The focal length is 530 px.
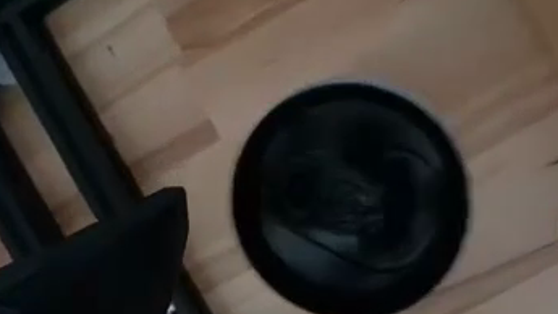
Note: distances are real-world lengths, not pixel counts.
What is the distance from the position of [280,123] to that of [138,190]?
0.194 meters

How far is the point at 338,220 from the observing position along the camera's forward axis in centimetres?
12.3

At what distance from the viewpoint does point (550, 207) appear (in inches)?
9.99

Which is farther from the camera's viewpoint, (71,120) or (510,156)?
(71,120)

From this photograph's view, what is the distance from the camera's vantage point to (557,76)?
0.798 feet

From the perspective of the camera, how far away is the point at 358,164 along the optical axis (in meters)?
0.120

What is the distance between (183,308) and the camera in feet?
0.956

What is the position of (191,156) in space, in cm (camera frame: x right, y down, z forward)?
(-4.6, -0.1, 29.1)

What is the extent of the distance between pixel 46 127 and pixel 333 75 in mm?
152

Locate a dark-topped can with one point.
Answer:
(351,201)

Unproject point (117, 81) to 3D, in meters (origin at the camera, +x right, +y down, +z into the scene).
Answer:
(-0.087, -0.041, 0.294)

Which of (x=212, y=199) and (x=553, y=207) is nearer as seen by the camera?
(x=553, y=207)

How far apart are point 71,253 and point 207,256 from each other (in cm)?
22.5

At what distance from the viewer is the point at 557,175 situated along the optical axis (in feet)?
0.822

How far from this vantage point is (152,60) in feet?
0.944

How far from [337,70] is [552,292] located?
0.523 ft

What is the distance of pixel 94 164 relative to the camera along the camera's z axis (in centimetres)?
29.0

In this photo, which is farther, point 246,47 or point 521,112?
point 246,47
